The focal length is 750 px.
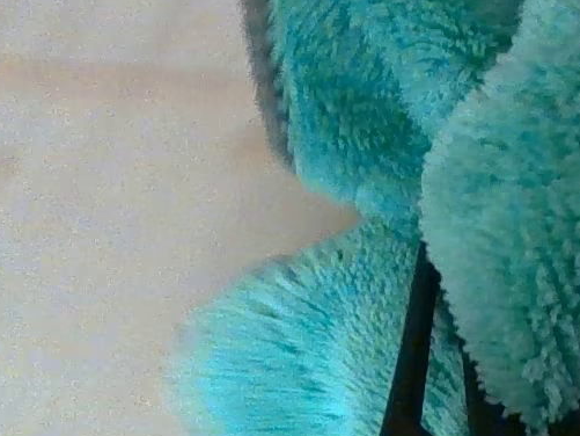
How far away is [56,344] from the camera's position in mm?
166

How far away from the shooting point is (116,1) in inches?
6.81

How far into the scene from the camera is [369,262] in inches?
5.18

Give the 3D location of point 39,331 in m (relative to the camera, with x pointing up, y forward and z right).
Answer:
(-0.024, 0.168, -0.050)

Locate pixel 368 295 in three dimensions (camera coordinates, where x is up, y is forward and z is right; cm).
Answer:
(-1.3, 13.0, 1.4)

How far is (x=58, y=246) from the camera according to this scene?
169 millimetres

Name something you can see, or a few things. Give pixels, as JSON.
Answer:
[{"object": "cloth", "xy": [565, 111]}]

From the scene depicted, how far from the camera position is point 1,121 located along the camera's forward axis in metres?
0.179

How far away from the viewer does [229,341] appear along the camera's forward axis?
0.145 metres

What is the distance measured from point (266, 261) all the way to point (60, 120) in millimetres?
57

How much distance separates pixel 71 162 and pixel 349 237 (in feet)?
0.220

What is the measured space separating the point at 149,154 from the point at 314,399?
6.3cm

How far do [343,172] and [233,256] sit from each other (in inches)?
1.43

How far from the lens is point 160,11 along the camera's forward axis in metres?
0.168

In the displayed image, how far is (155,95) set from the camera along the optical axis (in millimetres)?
166
